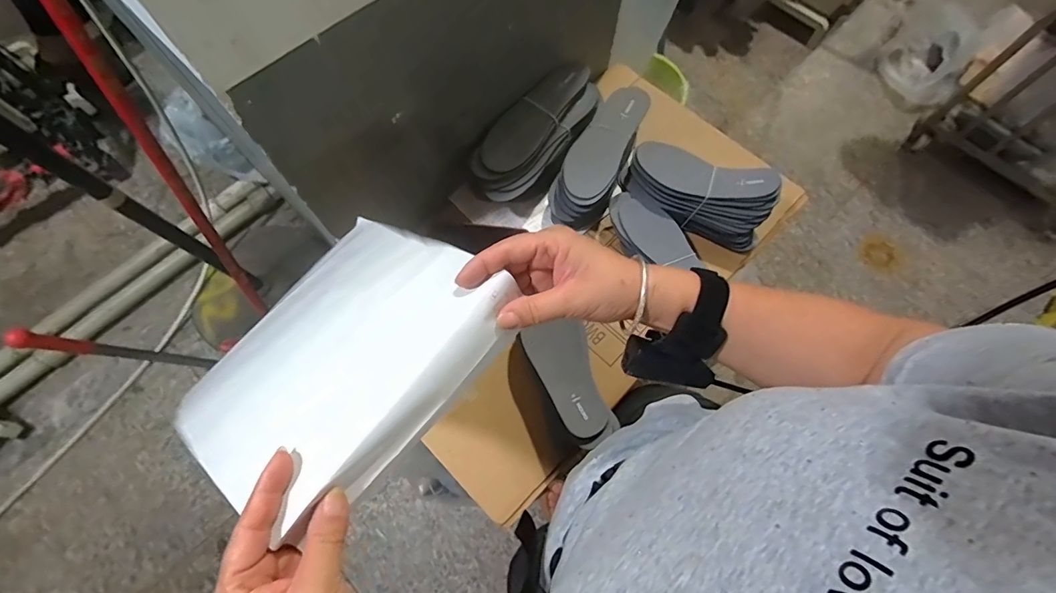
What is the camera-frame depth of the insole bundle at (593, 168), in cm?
76.9
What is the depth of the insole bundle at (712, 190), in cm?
72.3
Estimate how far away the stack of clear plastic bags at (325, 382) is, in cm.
33.2
